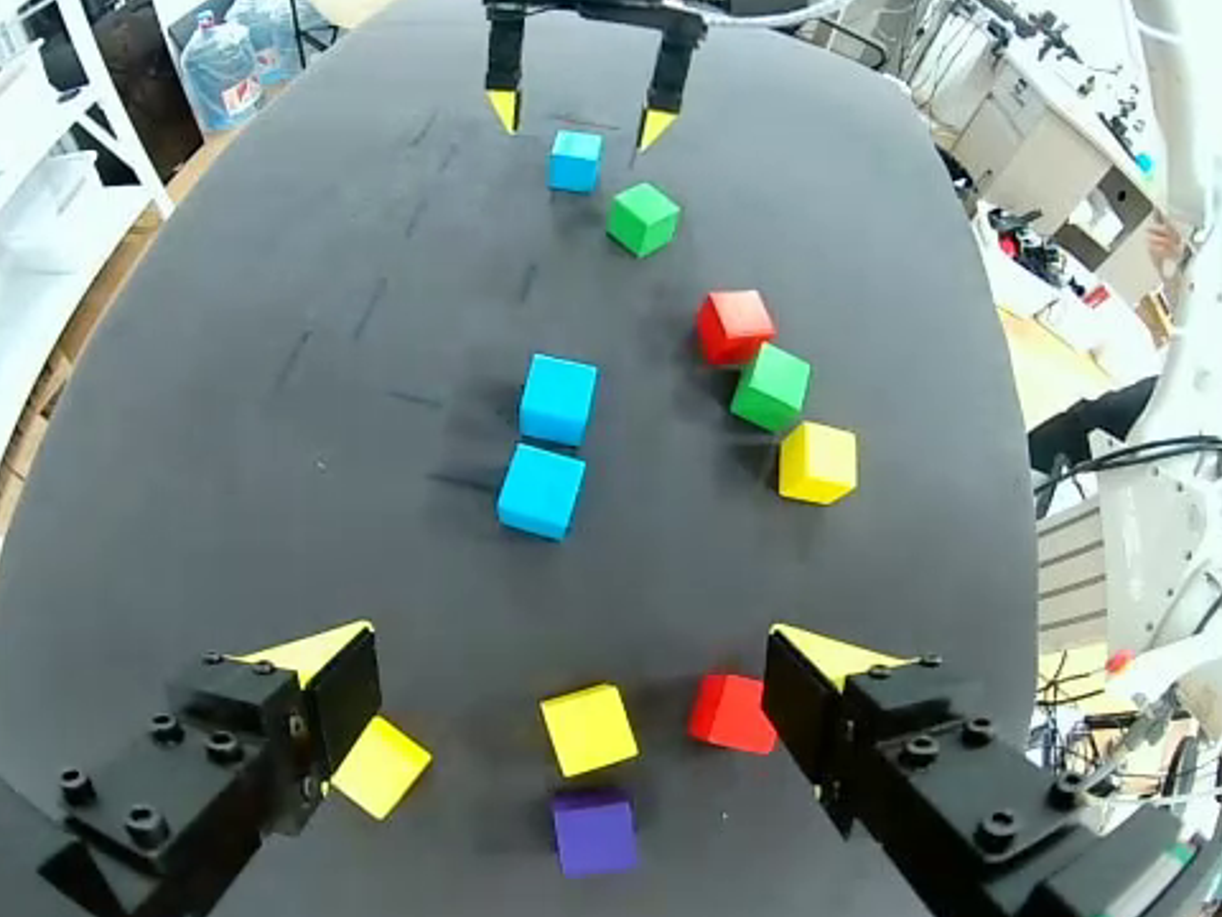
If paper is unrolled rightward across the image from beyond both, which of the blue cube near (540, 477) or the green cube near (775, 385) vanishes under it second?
the green cube

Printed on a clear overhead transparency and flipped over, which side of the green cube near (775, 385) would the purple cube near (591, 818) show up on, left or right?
right

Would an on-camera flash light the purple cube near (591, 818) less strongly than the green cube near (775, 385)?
no

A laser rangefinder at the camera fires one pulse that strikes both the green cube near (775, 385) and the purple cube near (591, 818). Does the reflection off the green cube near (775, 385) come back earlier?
no

